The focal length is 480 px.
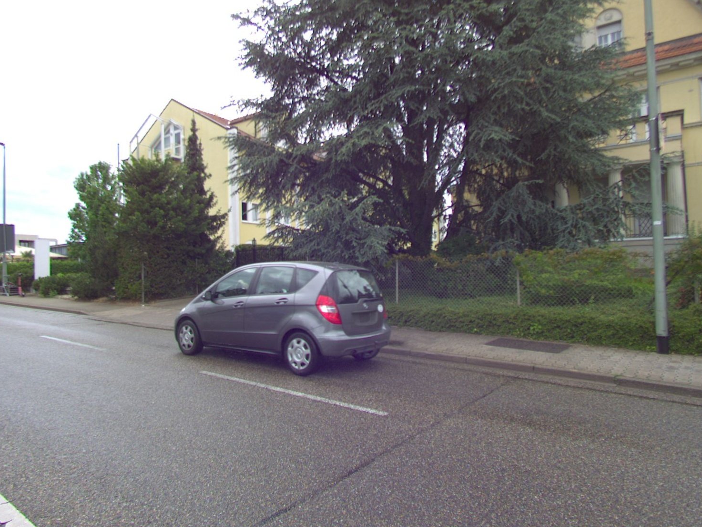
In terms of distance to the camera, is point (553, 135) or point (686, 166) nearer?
point (553, 135)

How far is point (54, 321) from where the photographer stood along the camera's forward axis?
44.8ft

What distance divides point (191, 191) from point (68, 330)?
11204 millimetres

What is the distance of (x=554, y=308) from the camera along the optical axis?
10.0 metres

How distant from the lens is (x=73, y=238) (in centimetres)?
4279

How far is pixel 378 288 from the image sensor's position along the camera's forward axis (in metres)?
6.09

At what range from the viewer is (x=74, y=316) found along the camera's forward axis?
15.5 meters

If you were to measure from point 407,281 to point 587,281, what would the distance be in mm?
4939

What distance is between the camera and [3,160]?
26.2 m

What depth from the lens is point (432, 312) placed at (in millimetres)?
6913

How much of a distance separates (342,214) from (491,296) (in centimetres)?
438

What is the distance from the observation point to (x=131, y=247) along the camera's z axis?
17.7 meters

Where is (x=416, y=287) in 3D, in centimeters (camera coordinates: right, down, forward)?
(92, 34, 693)

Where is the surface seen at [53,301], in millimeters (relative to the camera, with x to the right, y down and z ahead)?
(-14117, 1766, 21301)

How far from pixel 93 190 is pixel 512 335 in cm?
4365

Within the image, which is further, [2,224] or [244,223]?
[244,223]

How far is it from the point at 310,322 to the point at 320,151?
6583 millimetres

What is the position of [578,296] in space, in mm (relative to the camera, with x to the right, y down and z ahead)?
(4518, 634, 10064)

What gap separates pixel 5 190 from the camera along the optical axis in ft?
86.6

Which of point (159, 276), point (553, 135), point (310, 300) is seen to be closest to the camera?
point (310, 300)

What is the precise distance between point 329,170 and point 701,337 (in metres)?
8.74

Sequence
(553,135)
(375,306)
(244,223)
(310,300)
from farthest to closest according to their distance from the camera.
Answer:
1. (244,223)
2. (553,135)
3. (310,300)
4. (375,306)

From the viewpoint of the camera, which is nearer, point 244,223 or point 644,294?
point 644,294
